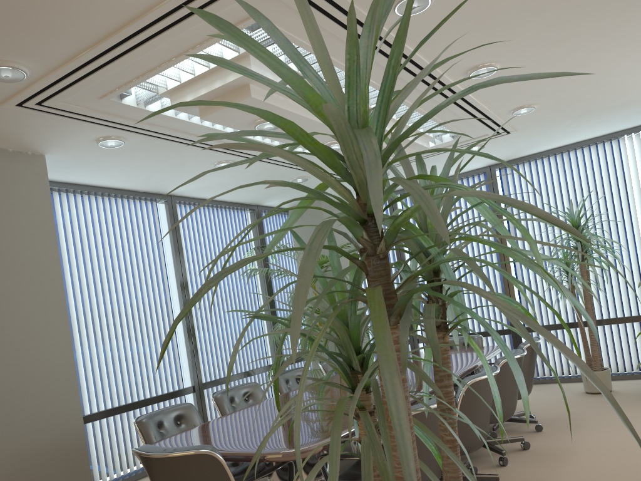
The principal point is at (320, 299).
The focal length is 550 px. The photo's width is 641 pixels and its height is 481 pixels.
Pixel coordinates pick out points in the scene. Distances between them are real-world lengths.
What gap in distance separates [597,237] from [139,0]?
5.73 meters

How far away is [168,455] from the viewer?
9.09 ft

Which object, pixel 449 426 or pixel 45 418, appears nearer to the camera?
pixel 449 426

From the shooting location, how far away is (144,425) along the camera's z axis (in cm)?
404

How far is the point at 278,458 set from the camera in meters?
2.88

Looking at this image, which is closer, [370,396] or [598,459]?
[370,396]

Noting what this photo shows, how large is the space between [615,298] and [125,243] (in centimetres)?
597

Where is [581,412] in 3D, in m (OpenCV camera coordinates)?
(2.68, 1.16, 5.65)

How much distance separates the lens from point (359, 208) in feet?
3.08

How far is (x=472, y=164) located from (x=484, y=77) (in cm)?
313

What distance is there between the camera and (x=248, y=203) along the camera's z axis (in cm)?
765

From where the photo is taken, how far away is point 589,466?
13.4ft

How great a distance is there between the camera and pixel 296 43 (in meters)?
3.28

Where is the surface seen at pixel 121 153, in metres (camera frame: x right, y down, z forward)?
(-1.73, -1.26, 4.79)

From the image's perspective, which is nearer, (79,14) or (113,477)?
(79,14)

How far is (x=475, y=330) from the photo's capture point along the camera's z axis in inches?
315

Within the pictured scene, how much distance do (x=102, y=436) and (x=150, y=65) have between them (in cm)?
374

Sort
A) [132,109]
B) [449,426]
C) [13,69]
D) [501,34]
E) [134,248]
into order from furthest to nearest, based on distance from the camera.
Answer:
[134,248], [132,109], [501,34], [13,69], [449,426]

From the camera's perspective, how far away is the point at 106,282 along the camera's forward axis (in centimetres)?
577

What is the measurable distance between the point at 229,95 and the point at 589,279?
4843 millimetres

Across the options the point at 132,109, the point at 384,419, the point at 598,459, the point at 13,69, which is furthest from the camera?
the point at 598,459

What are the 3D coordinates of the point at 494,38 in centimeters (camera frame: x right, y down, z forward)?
(115, -172, 364)

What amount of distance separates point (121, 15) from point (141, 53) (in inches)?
14.8
